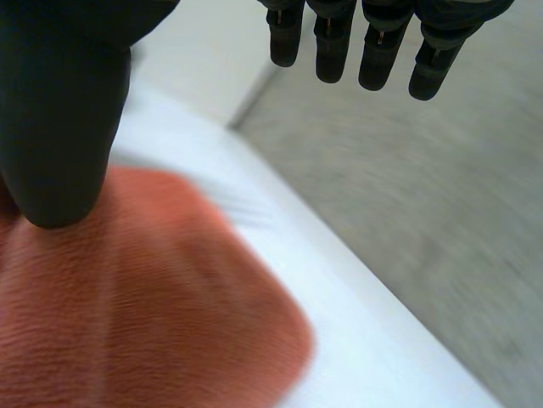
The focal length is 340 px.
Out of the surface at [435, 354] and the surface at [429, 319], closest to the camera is the surface at [435, 354].
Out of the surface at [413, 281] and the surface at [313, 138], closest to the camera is the surface at [413, 281].
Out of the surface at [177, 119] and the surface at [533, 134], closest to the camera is the surface at [533, 134].
